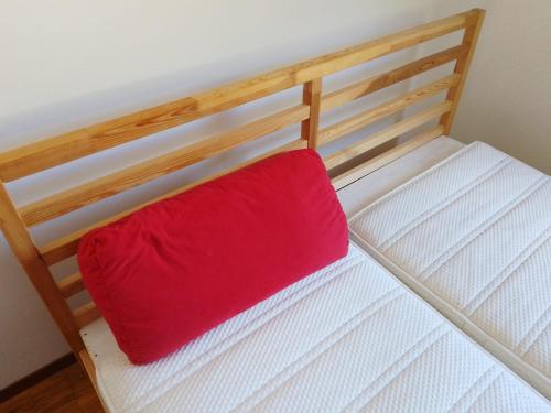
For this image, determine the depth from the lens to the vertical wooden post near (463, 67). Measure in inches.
75.3
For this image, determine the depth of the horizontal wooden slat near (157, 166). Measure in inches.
53.6
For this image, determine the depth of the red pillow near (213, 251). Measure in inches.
50.3
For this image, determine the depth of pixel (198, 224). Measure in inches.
50.5
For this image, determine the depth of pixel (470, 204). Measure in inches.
65.5
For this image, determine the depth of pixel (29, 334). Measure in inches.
62.6
